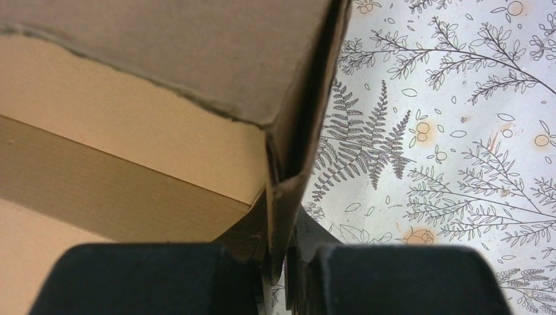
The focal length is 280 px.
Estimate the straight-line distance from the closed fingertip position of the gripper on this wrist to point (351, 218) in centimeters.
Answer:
9.1

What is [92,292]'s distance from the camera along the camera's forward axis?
0.099 feet

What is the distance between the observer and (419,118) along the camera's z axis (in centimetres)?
20.1

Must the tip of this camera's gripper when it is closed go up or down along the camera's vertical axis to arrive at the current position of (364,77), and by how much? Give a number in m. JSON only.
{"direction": "up", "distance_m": 0.077}

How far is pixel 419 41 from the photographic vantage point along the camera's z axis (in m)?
0.193

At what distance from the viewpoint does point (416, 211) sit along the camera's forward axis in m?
0.210

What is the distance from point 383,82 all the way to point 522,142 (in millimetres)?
104

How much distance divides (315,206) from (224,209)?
69 millimetres

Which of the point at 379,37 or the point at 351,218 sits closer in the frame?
the point at 379,37

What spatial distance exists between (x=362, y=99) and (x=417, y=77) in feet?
0.133

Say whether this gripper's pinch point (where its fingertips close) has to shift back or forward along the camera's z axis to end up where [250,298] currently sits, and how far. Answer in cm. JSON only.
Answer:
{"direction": "back", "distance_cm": 9.2}

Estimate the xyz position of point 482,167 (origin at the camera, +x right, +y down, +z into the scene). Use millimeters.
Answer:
(144, 5, 200)

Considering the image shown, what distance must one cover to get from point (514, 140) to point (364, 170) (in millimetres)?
104

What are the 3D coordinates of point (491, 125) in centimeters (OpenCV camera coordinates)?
(14.7, -2.5, 19.5)

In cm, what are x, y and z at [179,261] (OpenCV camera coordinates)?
(-1.1, 1.1, 3.2)

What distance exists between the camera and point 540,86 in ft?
0.618

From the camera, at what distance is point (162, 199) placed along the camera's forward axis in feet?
0.659

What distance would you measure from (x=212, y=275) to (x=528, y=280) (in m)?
0.270

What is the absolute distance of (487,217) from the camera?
0.204m

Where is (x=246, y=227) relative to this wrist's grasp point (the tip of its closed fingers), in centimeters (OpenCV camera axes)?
(-1.0, 0.3, -5.8)

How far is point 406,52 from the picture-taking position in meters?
0.195

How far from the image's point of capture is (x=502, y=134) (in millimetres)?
195
